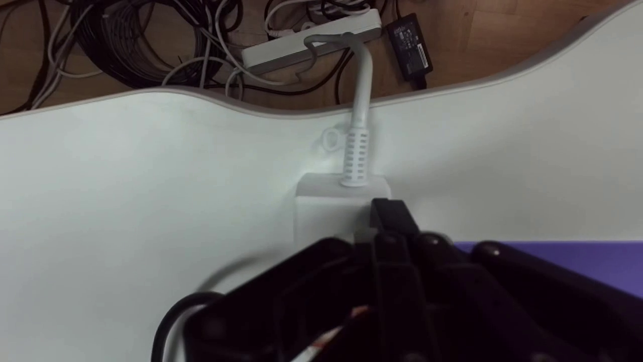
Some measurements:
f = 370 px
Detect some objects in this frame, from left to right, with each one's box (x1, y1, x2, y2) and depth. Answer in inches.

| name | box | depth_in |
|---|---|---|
| black cable coil | [70, 0, 243, 88] | 34.8 |
| white power strip | [241, 9, 382, 74] | 33.0 |
| white power adapter | [294, 173, 392, 248] | 7.1 |
| white cable | [304, 33, 373, 187] | 7.5 |
| black power adapter | [386, 13, 433, 89] | 33.7 |
| purple mat | [456, 242, 643, 298] | 9.1 |

